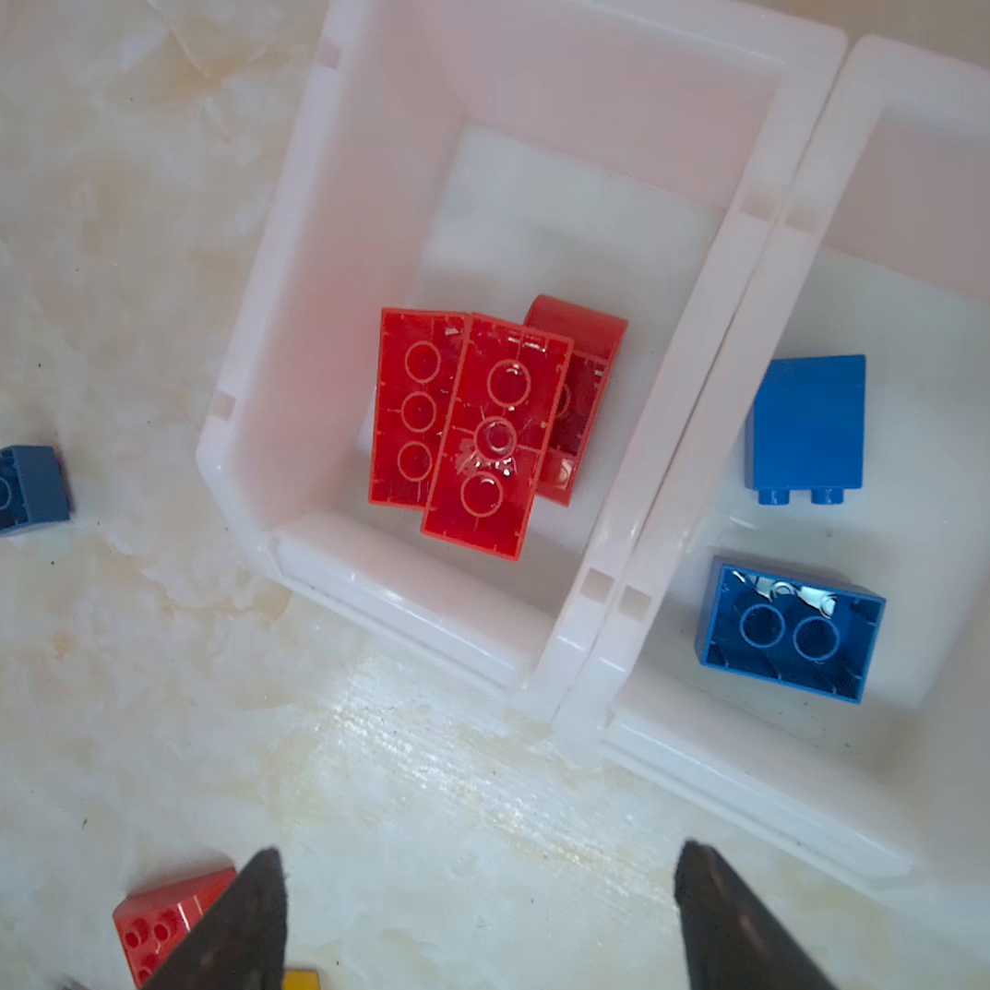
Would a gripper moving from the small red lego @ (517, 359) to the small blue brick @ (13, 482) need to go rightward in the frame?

no

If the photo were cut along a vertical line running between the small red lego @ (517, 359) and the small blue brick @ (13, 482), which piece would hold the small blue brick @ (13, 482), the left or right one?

left

